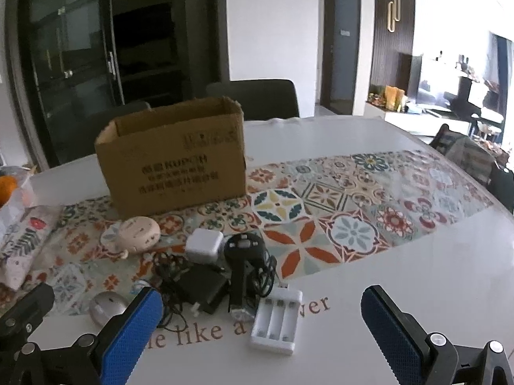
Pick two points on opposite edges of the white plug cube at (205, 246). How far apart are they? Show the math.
Physical span ≈ 4.6 cm
Edge pixels: (185, 243), (220, 249)
Span in pixels = √((220 − 185)² + (249 − 243)²) = 36 px
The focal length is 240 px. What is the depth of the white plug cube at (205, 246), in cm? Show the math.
Distance from the camera = focal length × physical span ÷ span in pixels = 240 × 4.6 ÷ 36 = 30.7 cm
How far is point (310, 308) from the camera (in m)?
0.265
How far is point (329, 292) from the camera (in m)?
0.279
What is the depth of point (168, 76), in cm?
254.2
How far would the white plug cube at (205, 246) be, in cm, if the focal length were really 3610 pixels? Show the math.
Distance from the camera = focal length × physical span ÷ span in pixels = 3610 × 4.6 ÷ 36 = 461.3 cm
